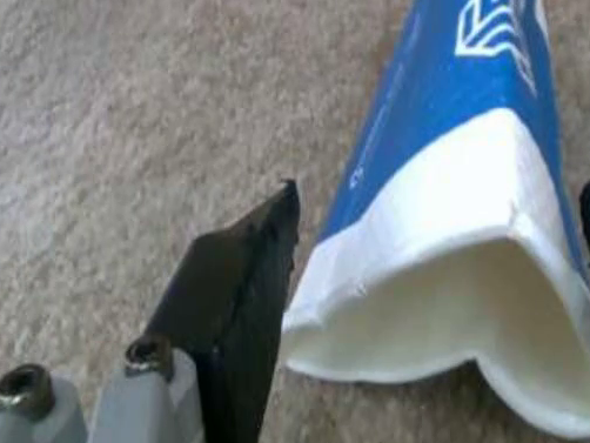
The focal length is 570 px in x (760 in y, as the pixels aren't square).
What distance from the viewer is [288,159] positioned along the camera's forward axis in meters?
0.231

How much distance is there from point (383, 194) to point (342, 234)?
0.051ft

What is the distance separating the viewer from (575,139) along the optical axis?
193 mm

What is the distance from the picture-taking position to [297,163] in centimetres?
22.8

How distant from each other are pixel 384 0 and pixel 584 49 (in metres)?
0.090

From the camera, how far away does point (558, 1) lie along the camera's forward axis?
0.229 m

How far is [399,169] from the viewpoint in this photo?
0.132 metres

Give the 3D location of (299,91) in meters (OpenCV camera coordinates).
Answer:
(0.003, -0.042, 0.248)

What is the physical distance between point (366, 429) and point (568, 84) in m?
0.125

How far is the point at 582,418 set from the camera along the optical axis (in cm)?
13.3

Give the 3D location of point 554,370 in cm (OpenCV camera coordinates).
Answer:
(6.3, 2.7, 13.0)

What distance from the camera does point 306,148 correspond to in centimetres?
23.0

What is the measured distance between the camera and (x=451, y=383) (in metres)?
0.172

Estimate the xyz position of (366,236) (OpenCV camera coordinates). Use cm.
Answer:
(1.7, 0.3, 13.1)

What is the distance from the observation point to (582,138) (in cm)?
19.2

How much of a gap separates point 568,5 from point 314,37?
0.366 ft
